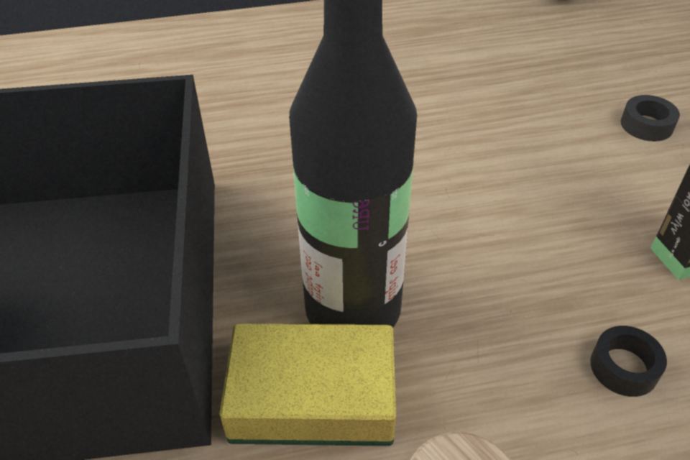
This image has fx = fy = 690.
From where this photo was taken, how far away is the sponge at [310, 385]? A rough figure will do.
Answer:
Roughly 0.45 m.
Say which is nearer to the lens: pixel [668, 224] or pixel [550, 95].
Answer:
That's pixel [668, 224].
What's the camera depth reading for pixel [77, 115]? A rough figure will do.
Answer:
It's 0.56 m away.
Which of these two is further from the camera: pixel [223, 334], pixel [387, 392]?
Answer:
Looks like pixel [223, 334].
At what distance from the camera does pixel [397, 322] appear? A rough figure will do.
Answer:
That's 0.53 m.
